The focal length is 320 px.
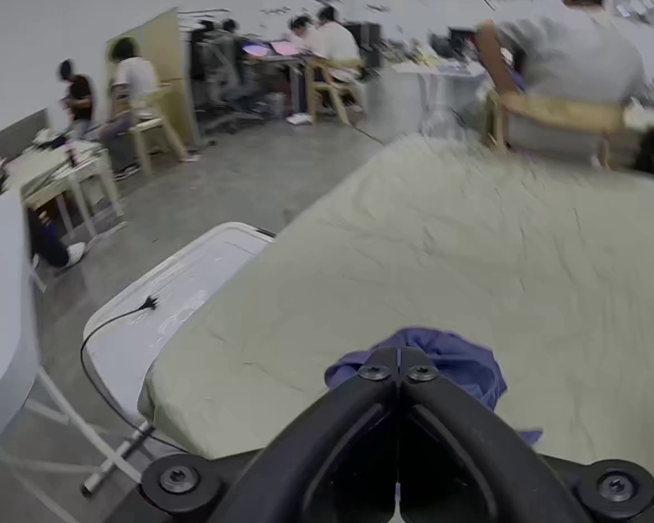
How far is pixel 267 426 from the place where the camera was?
369mm

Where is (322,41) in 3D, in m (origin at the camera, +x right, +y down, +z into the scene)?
(-0.148, -2.094, 2.593)

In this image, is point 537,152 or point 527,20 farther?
point 537,152

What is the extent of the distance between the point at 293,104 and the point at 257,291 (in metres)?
3.34

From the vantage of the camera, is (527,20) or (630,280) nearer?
(630,280)

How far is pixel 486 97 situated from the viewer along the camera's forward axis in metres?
1.10

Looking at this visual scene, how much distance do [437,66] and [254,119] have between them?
2.59 meters

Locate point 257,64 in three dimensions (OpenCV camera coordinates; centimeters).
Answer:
(-90.5, -218.0, 316.6)

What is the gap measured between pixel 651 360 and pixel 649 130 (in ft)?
5.92

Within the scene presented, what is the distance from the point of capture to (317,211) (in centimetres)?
74.2

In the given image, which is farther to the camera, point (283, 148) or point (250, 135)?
point (250, 135)

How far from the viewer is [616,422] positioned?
257mm

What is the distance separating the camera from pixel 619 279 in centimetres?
42.3

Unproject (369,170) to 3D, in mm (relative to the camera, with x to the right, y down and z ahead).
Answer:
(118, -263, 889)

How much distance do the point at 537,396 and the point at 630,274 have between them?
0.36m

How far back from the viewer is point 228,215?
1.79 metres

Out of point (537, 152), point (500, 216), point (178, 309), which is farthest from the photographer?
point (537, 152)

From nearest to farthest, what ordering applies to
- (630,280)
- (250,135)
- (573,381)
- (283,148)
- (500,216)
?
(573,381) < (630,280) < (500,216) < (283,148) < (250,135)

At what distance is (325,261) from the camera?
0.60 meters

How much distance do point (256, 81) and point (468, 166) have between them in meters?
3.20

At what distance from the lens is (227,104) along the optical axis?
10.379ft

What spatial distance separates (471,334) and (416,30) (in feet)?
27.36

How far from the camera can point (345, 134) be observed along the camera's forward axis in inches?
110.00
